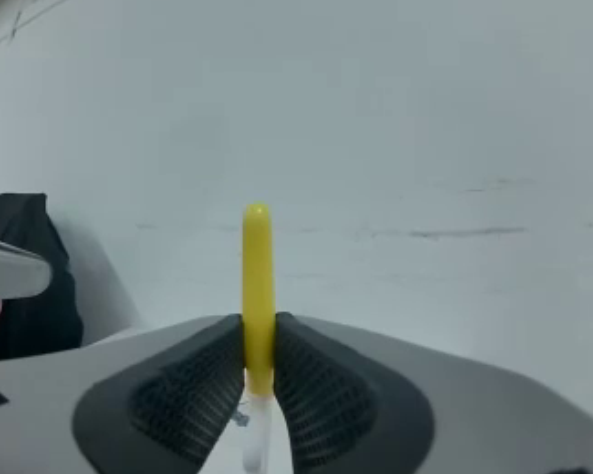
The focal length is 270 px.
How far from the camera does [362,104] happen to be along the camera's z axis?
0.64m

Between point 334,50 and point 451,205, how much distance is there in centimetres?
49.9

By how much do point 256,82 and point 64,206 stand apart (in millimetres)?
809

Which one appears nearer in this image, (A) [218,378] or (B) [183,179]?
(A) [218,378]

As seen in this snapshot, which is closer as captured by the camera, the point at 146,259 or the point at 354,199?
the point at 354,199

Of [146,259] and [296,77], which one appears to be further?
[146,259]

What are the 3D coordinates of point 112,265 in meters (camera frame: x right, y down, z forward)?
(-0.572, 0.112, 0.769)

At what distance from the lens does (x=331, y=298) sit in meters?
0.69

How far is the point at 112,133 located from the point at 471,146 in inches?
41.68

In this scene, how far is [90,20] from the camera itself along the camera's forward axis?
730 millimetres

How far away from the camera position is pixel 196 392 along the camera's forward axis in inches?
3.42

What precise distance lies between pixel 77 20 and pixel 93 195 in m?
0.85

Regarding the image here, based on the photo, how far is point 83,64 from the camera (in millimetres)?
745

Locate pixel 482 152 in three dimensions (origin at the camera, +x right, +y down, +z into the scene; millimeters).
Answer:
(466, -188, 609)

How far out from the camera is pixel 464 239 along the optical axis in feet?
2.08

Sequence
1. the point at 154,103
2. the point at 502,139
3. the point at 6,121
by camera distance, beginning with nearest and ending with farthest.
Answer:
1. the point at 502,139
2. the point at 154,103
3. the point at 6,121

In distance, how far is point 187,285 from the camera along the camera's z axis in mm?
737

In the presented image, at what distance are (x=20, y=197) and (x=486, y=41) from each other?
1.45 meters

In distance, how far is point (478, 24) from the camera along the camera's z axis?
571 mm

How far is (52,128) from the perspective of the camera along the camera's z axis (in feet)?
2.57

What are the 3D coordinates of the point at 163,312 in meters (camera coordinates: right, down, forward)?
(-0.377, 0.232, 0.754)

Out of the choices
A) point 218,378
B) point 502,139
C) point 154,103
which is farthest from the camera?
point 154,103

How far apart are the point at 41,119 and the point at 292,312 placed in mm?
1237
